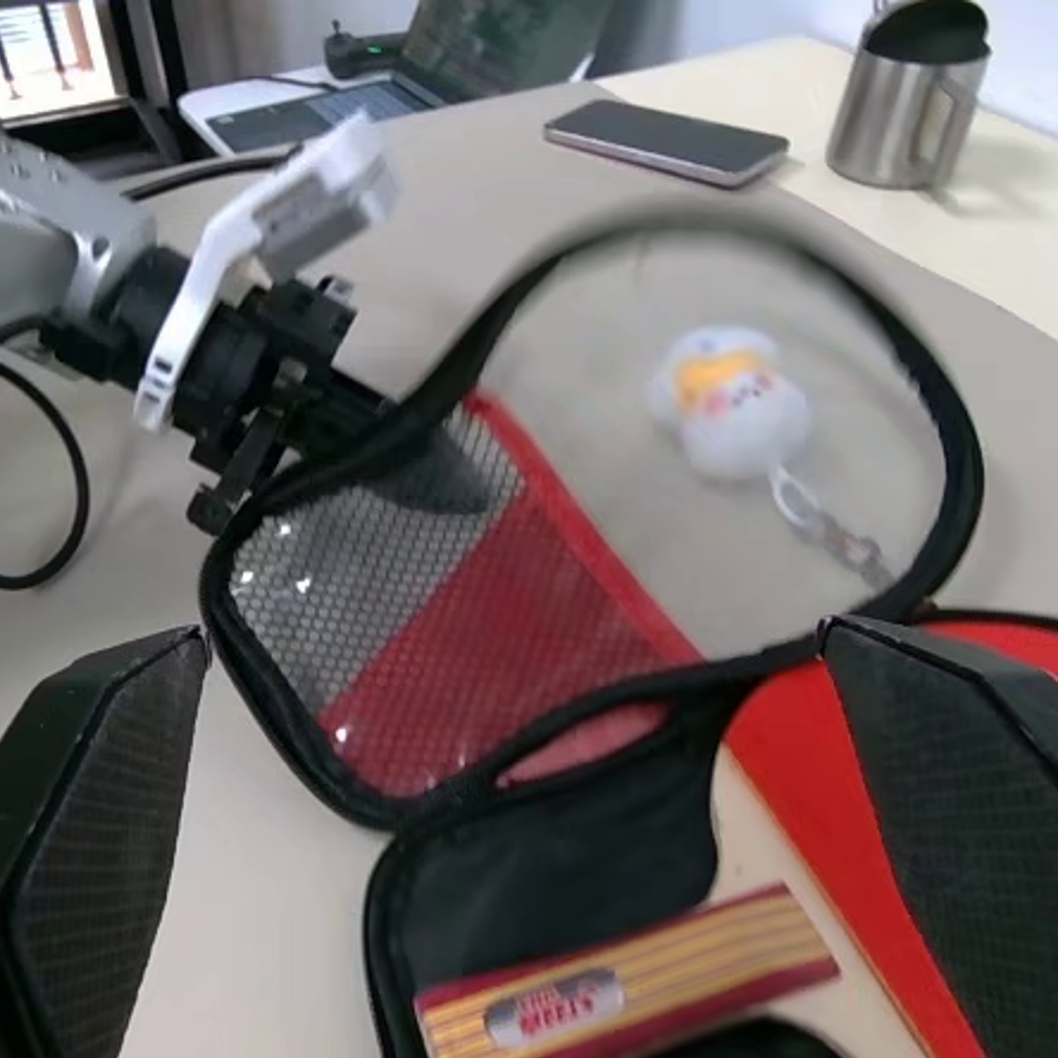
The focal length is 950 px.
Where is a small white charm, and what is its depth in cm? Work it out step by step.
Position in the image: (730, 401)
Edges: (688, 335), (774, 472)
Size in pixels = √((774 - 688)² + (472 - 335)²) = 162 px
Real size ≈ 6.3 cm
Depth = focal length × real size / size in pixels = 950 × 6.3 / 162 = 36.9 cm
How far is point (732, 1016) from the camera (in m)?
0.217
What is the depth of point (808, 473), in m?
0.380
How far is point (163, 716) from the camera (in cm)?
9.1
